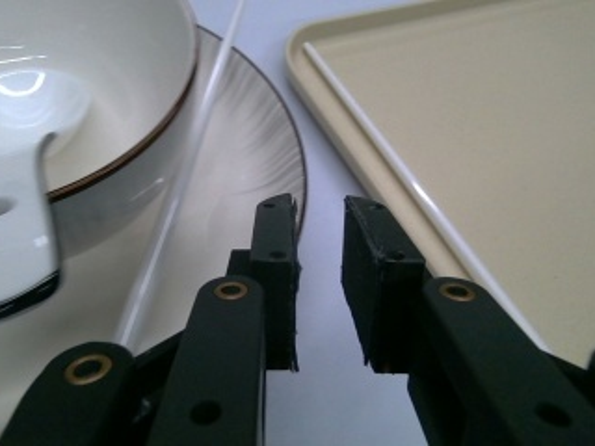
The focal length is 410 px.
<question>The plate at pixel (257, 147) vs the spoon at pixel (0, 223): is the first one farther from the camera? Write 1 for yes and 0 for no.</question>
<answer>1</answer>
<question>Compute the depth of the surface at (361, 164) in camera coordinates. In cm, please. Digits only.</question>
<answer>18.8</answer>
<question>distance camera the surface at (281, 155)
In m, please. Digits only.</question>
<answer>0.161</answer>
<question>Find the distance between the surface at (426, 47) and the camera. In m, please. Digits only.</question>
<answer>0.253</answer>
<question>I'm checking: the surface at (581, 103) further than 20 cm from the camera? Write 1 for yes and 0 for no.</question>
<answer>1</answer>
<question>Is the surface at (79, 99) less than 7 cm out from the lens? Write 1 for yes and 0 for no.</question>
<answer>0</answer>
